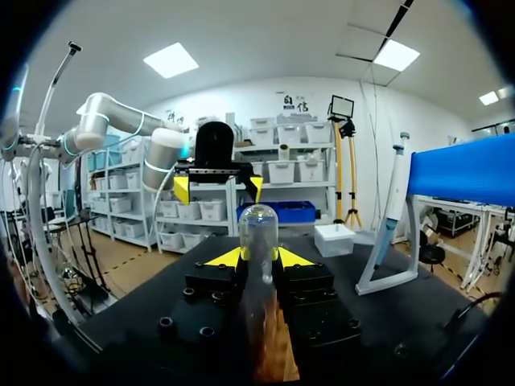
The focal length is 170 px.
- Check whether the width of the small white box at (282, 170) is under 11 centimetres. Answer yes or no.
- no
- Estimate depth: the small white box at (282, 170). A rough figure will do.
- Around 171 centimetres.
